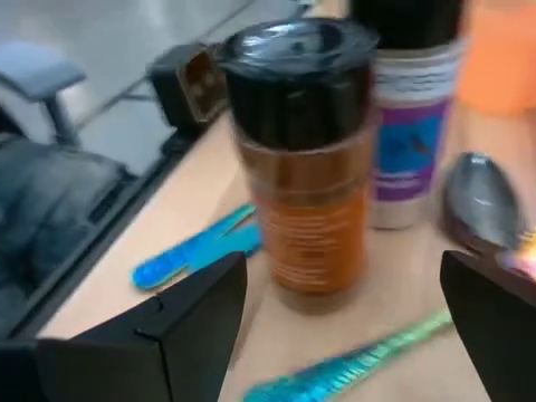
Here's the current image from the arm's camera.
> If the camera pans left, does the purple-labelled jar at pixel (412, 102) leave the frame later or earlier than whatever is at the centre right now?
Earlier
> In image pixel coordinates, with x growing rightward, does the purple-labelled jar at pixel (412, 102) have a smaller x value than the orange spice jar at pixel (300, 168)?
No
> If objects were handed over in order from the top of the image to the bottom, which of the purple-labelled jar at pixel (412, 102) or the orange spice jar at pixel (300, 168) would be handed over last?
The orange spice jar
> Turn the image upside down: which of the purple-labelled jar at pixel (412, 102) or the orange spice jar at pixel (300, 168) would now appear higher?
The orange spice jar
